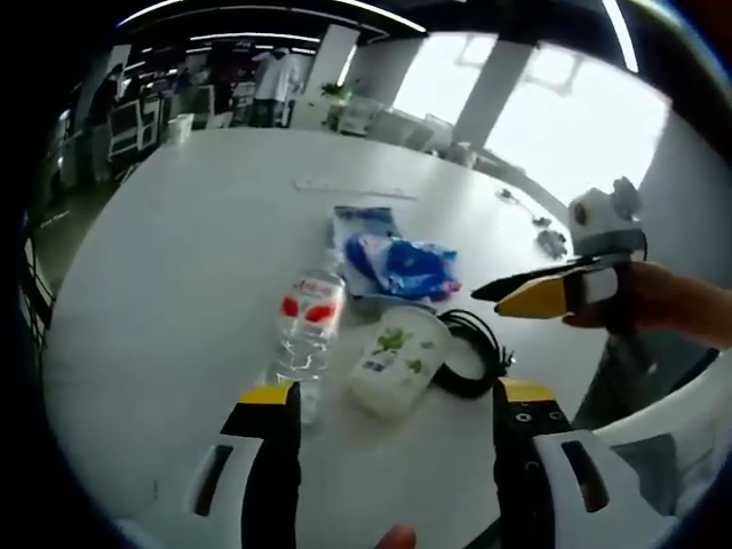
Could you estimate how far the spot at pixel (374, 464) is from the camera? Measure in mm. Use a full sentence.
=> The camera's distance to the spot at pixel (374, 464) comes out to 155 mm.
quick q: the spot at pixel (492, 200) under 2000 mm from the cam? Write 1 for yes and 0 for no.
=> 1
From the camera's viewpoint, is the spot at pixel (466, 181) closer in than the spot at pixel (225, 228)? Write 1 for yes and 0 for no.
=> 0
